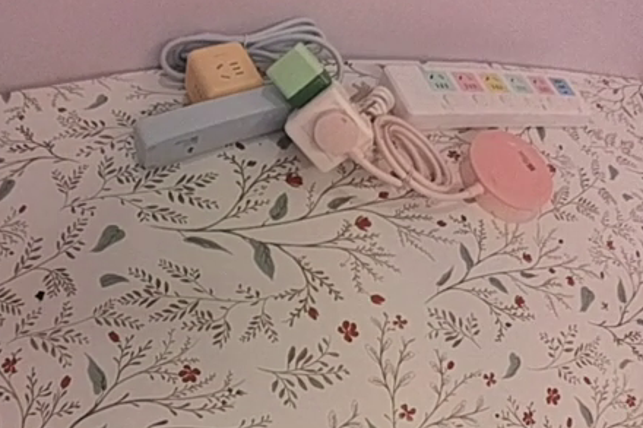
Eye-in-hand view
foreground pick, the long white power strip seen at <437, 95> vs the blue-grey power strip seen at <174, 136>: blue-grey power strip
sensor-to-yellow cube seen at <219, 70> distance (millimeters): 430
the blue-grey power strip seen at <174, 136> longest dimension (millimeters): 142
